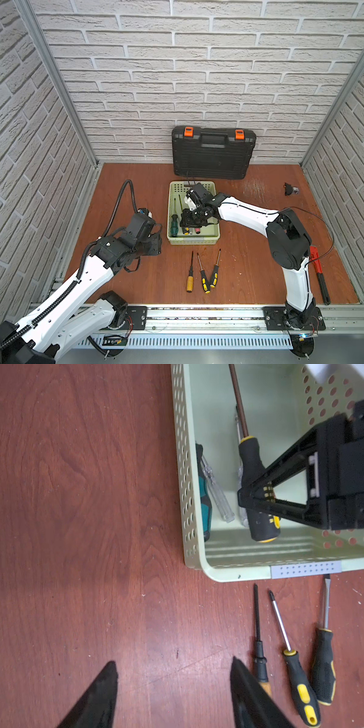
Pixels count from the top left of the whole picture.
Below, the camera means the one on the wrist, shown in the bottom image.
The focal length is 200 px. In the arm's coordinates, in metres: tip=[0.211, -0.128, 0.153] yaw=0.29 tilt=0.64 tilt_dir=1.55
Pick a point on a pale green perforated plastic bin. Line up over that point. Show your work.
Pale green perforated plastic bin: pixel (236, 573)
Where the gripper would land: (149, 612)
Offset right in the image ≈ 0.064 m
Offset up in the image ≈ 0.040 m
Image right, in the arm's axes = (cos(yaw), sin(yaw)) = (cos(0.29), sin(0.29)) = (0.958, 0.286)
Image up, in the arm's axes = (-sin(yaw), cos(yaw)) = (-0.286, 0.958)
Move = offset right × image right + offset up × image up = 0.064 × (0.958, 0.286) + 0.040 × (-0.286, 0.958) = (0.050, 0.057) m
Target = tip + move = (0.211, -0.128) + (0.050, 0.057) = (0.261, -0.071) m
Distance to move = √(0.050² + 0.057²) = 0.076 m
Lined up before moving (within 0.02 m)? 0.076 ≥ 0.02, so no
